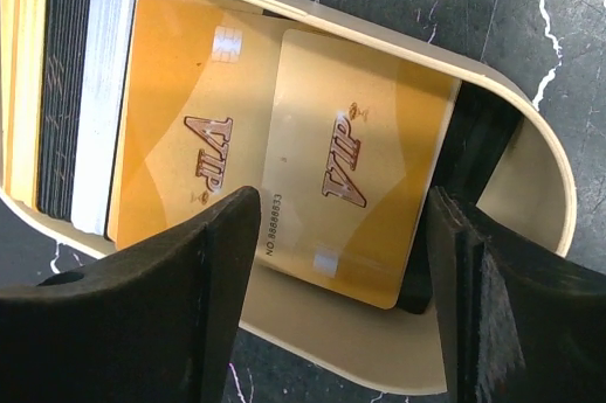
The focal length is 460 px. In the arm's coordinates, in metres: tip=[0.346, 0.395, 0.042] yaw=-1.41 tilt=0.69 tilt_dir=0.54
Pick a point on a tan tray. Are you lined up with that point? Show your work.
Tan tray: at (385, 349)
Where the gripper would land if lowered vertically: (343, 193)
Gap right in the picture ~ 0.017 m
Gap up in the picture ~ -0.050 m
Picture right, in the arm's axes = (cos(yaw), sin(yaw)) = (cos(-1.41), sin(-1.41)) = (0.160, -0.987)
Picture up, in the arm's axes = (-sin(yaw), cos(yaw)) = (0.987, 0.160)
Move = gap right * picture right + gap up * picture up = 0.017 * (0.160, -0.987) + (-0.050) * (0.987, 0.160) = (-0.047, -0.025) m
Goal = tip + move = (0.346, 0.395) + (-0.047, -0.025) = (0.299, 0.370) m
Length of the move = sqrt((-0.047)**2 + (-0.025)**2) = 0.053 m
Lined up (within 0.02 m)? 0.053 >= 0.02, so no
